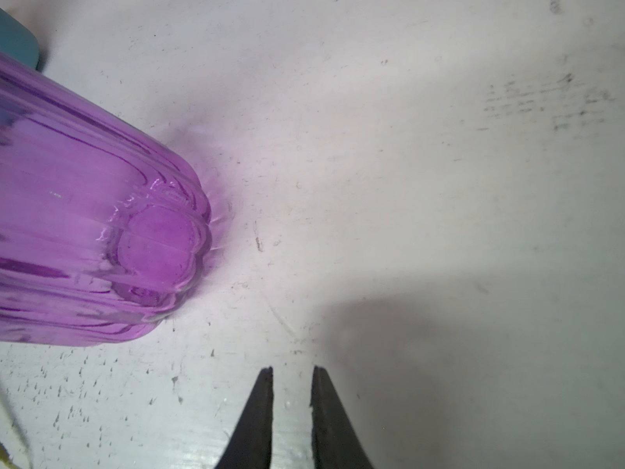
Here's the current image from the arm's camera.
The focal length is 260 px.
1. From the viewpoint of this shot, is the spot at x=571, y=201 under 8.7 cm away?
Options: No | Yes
No
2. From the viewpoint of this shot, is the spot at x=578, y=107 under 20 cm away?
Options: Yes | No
Yes
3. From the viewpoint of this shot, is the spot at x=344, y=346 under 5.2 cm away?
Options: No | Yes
No
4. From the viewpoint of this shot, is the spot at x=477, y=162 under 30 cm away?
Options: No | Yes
Yes
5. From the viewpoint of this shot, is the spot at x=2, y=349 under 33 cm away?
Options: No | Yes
Yes
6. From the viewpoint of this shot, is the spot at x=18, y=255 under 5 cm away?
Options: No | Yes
No
